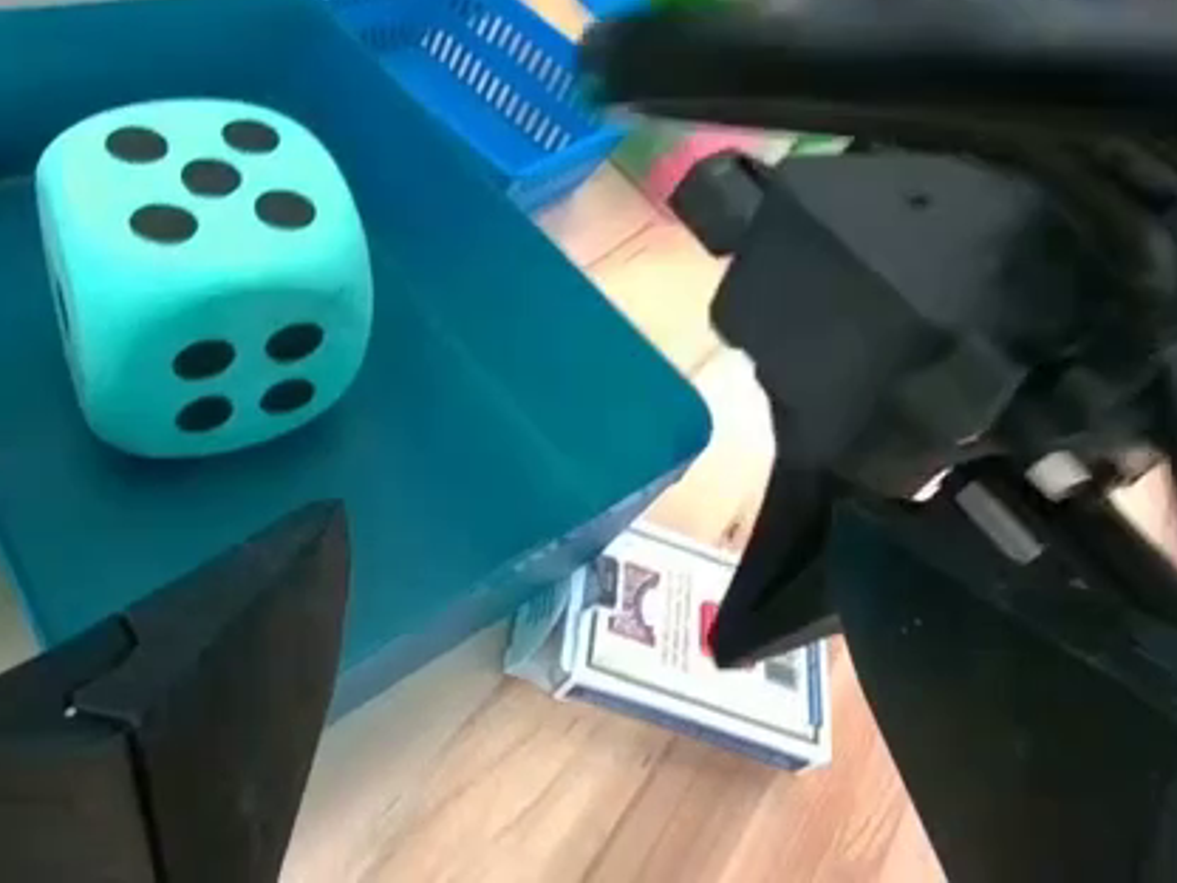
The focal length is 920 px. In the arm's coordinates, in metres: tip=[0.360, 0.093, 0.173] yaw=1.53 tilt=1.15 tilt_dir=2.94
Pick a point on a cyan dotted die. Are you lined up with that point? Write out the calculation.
Cyan dotted die: pixel (205, 230)
Spot straight below the gripper: below the image
Offset right in the image: about -0.070 m
Offset up in the image: about 0.133 m
Image right, in the arm's axes = (cos(yaw), sin(yaw)) = (cos(1.53), sin(1.53)) = (0.041, 0.999)
Image up, in the arm's axes = (-sin(yaw), cos(yaw)) = (-0.999, 0.041)
Move = offset right * image right + offset up * image up = -0.070 * (0.041, 0.999) + 0.133 * (-0.999, 0.041) = (-0.136, -0.064) m
Goal = tip + move = (0.360, 0.093) + (-0.136, -0.064) = (0.224, 0.029) m
Distance to move = sqrt((-0.136)^2 + (-0.064)^2) = 0.150 m
Lined up (within 0.02 m)? 0.150 >= 0.02, so no
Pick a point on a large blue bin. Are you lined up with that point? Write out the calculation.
Large blue bin: pixel (519, 420)
Spot straight below the gripper: below the image
Offset right in the image: about 0.050 m
Offset up in the image: about 0.179 m
Image right, in the arm's axes = (cos(yaw), sin(yaw)) = (cos(1.53), sin(1.53)) = (0.041, 0.999)
Image up, in the arm's axes = (-sin(yaw), cos(yaw)) = (-0.999, 0.041)
Move = offset right * image right + offset up * image up = 0.050 * (0.041, 0.999) + 0.179 * (-0.999, 0.041) = (-0.177, 0.057) m
Goal = tip + move = (0.360, 0.093) + (-0.177, 0.057) = (0.183, 0.150) m
Distance to move = sqrt((-0.177)^2 + 0.057^2) = 0.186 m
Lined up (within 0.02 m)? 0.186 >= 0.02, so no
